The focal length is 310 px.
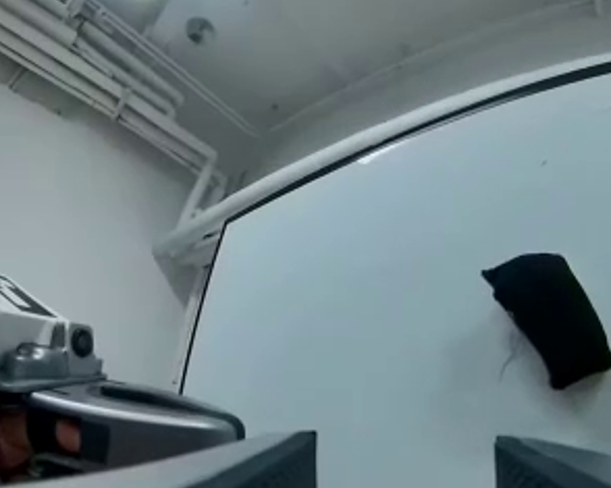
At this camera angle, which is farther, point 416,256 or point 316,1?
point 316,1

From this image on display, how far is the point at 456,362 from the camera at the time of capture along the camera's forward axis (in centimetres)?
29.8

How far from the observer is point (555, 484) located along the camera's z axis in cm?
4.0

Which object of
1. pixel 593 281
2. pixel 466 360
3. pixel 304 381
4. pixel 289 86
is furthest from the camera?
pixel 289 86

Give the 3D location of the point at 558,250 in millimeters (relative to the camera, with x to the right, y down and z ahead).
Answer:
(257, 0, 255)

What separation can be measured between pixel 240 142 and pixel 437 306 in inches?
119.47

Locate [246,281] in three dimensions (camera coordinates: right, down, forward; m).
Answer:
(-0.146, 0.089, 0.796)

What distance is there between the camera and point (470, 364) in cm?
28.3

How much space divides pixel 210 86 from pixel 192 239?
1344 mm

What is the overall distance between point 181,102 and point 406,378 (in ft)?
9.76

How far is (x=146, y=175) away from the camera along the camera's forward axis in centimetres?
278.9

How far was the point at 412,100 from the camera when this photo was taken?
1.80 m

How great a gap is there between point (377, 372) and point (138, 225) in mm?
2783

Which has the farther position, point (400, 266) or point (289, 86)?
point (289, 86)

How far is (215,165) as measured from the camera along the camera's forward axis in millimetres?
2878

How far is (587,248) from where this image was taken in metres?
0.23

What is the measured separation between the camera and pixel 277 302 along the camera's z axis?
0.64 metres

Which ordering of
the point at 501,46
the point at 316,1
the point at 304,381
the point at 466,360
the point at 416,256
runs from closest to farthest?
the point at 466,360
the point at 416,256
the point at 304,381
the point at 501,46
the point at 316,1

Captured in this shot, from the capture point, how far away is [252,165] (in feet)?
10.27

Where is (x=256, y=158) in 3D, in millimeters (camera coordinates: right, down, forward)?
(-484, -815, 3133)

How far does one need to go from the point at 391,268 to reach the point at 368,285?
0.149ft

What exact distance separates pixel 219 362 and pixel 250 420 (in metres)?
0.22

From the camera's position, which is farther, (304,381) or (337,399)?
(304,381)
